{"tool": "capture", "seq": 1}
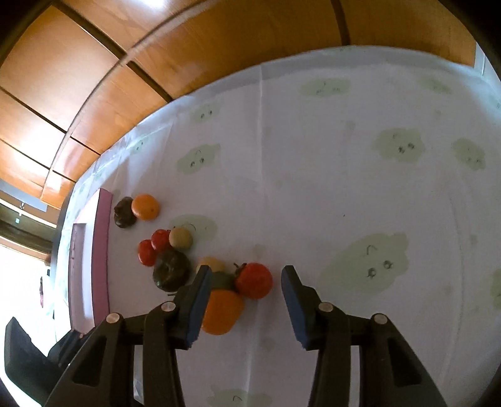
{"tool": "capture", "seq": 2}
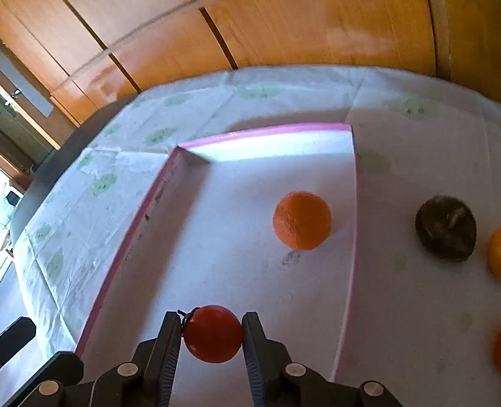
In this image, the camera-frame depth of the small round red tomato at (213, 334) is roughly 10 centimetres.
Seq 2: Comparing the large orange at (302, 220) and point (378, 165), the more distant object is point (378, 165).
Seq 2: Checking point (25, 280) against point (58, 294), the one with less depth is point (58, 294).
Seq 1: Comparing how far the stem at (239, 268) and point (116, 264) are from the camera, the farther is point (116, 264).
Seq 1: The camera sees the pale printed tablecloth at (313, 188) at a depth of 16 centimetres.
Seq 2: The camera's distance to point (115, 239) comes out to 27 centimetres.
